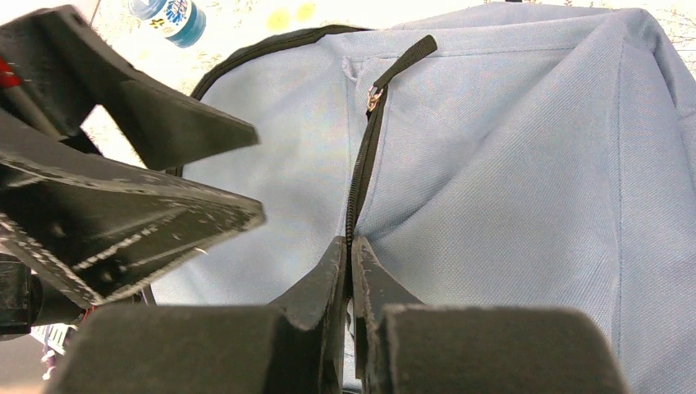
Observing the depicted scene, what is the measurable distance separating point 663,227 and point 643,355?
7.3 centimetres

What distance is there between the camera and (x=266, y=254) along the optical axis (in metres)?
0.278

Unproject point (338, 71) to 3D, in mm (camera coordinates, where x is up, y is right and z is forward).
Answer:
(102, -10, 280)

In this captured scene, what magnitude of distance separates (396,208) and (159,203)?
0.142m

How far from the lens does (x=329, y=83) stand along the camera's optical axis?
0.928 feet

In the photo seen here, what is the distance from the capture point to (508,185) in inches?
8.74

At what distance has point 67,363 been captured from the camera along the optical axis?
0.031 meters

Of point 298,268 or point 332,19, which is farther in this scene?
point 332,19

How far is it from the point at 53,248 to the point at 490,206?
22.1 centimetres

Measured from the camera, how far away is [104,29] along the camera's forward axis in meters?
0.580

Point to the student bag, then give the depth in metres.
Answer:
(509, 164), 0.224 metres

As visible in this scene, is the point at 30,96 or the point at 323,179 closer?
the point at 30,96

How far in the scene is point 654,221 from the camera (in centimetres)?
20.6

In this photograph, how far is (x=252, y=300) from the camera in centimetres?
26.5

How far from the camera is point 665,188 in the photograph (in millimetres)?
210

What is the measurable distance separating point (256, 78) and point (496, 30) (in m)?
0.197

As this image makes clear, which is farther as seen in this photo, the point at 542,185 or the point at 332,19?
the point at 332,19

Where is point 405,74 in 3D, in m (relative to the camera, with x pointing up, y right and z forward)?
(0.090, 0.039, 0.252)
